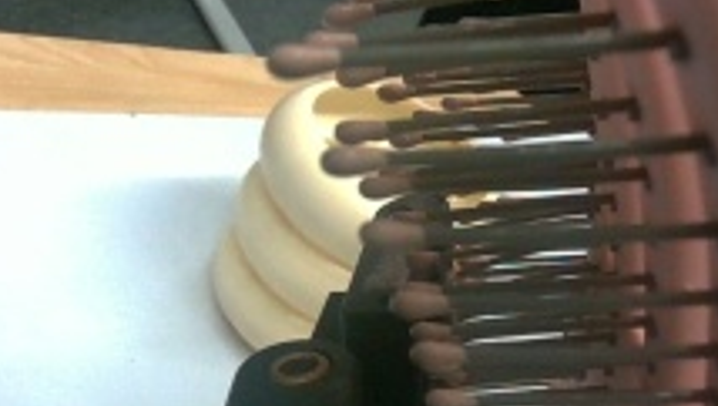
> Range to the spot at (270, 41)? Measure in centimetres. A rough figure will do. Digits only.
183
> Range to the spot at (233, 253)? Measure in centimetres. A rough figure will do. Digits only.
31
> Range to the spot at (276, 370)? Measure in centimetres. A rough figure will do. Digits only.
8
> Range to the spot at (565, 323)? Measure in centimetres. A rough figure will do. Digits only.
7
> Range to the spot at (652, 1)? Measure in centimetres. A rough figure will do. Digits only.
5
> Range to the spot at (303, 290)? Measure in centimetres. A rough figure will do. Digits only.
28
